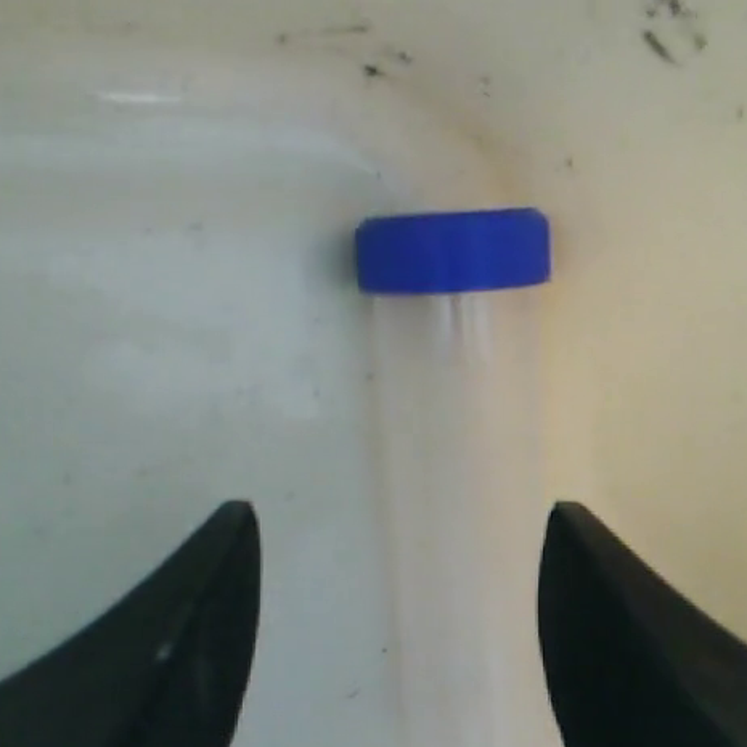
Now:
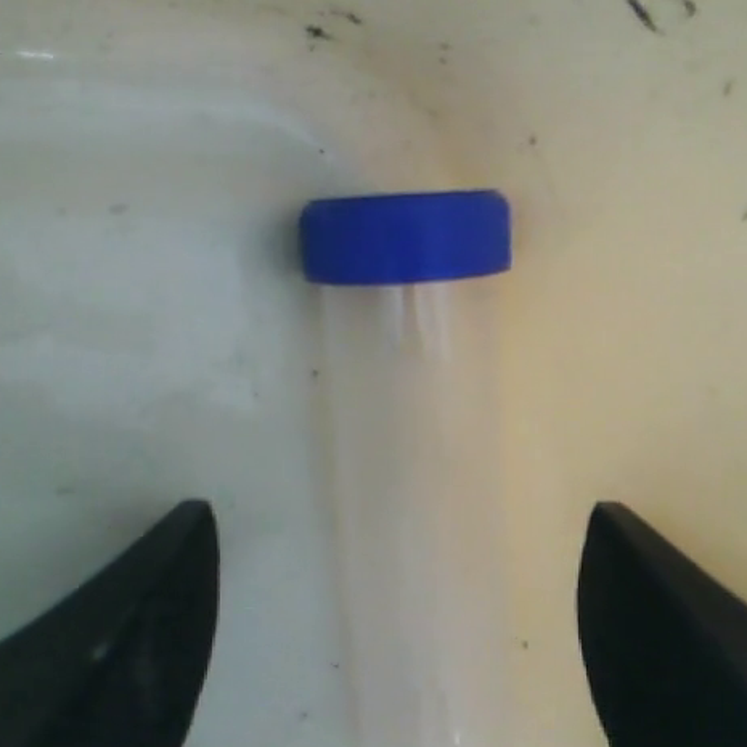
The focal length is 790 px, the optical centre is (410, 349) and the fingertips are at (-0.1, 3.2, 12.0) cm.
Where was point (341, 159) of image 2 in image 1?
[394, 183]
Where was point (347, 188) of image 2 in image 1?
[399, 208]
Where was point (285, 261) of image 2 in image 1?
[341, 274]
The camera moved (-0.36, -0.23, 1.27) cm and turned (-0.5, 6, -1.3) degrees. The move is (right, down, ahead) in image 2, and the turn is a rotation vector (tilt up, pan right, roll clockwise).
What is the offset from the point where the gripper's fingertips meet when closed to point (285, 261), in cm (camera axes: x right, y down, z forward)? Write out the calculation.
Match in image 1: (341, 274)
Lens distortion: too large to triangulate
Depth ≈ 13.2 cm
Right of the camera = (x - centre x) · depth / focal length = (285 - 410) · 13.2 / 790 = -2.1 cm
Down from the camera = (y - centre y) · depth / focal length = (261 - 349) · 13.2 / 790 = -1.5 cm
Offset = (right, down, depth) - fingertips = (-2.1, -1.5, 13.2) - (-0.1, 3.2, 12.0) = (-2.0, -4.7, 1.2) cm
Between the fingers? no
